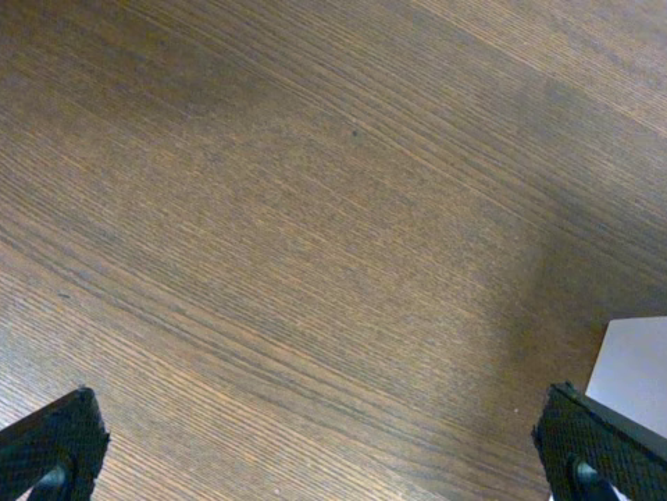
**Question:** Say the depth of pixel (392, 63). Measure in mm.
**Answer:** approximately 302 mm

**Question:** How far does the camera sit from pixel (252, 256)? Measure in mm.
**Answer:** approximately 263 mm

**Question:** In this photo, does pixel (346, 356) lie less than 400 mm from the point the shot was taken from? Yes or no?
**Answer:** yes

**Question:** distance from camera to pixel (307, 408)? Measure in mm.
**Answer:** approximately 249 mm

**Question:** i need the depth for pixel (349, 194)
Measure in mm.
**Answer:** approximately 278 mm

**Question:** Where along the depth axis is pixel (357, 171), counting from the camera? Measure in mm.
**Answer:** approximately 282 mm

